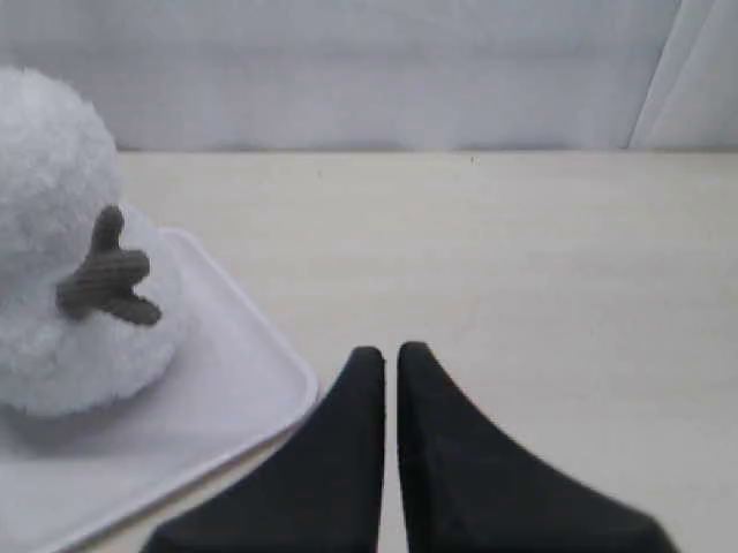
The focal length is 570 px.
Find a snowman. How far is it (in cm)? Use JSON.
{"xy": [69, 243], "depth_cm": 29.7}
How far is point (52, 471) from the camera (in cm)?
31.9
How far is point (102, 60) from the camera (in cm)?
62.3
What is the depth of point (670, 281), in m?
0.481
